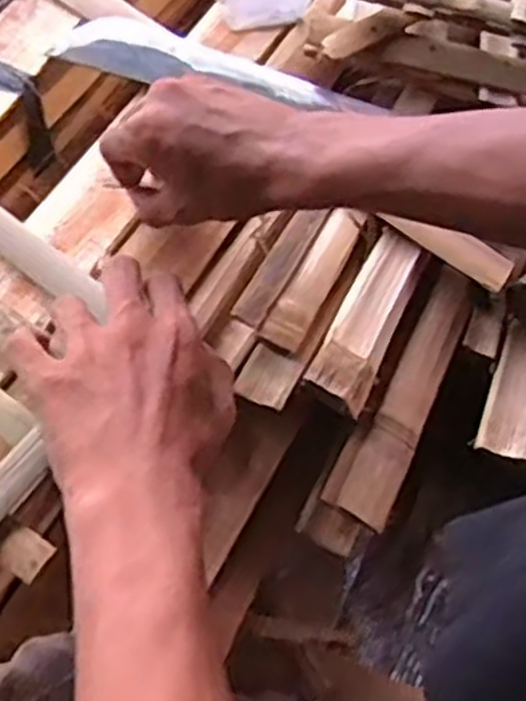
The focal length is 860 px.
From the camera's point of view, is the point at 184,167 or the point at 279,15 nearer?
the point at 184,167

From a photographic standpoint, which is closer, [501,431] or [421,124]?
[421,124]

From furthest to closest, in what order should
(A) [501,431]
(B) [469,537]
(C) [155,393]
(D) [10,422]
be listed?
1. (A) [501,431]
2. (D) [10,422]
3. (C) [155,393]
4. (B) [469,537]

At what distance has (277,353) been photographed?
50.7 centimetres

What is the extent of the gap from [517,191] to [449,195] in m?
0.03

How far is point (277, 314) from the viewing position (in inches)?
20.17

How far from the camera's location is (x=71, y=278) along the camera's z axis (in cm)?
49.7

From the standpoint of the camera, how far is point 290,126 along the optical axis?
1.430 feet

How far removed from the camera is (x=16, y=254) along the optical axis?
1.628ft

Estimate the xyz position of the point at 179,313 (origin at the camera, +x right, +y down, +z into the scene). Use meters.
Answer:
(-0.040, -0.019, 0.428)

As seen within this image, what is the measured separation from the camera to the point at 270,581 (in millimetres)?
587

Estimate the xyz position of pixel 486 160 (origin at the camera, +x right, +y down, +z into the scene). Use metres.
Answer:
(0.100, -0.085, 0.373)

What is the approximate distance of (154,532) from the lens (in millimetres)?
362

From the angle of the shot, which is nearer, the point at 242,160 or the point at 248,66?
the point at 242,160

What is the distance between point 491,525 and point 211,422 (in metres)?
0.14

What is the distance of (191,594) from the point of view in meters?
0.35

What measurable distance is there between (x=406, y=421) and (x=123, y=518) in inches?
8.13

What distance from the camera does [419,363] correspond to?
0.53 meters

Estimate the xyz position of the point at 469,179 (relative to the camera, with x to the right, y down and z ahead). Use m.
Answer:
(0.093, -0.077, 0.376)

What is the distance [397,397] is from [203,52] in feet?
0.86

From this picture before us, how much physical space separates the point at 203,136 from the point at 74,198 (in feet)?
0.40

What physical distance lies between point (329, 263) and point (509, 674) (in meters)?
0.28

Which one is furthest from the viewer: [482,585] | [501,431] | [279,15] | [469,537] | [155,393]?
[279,15]
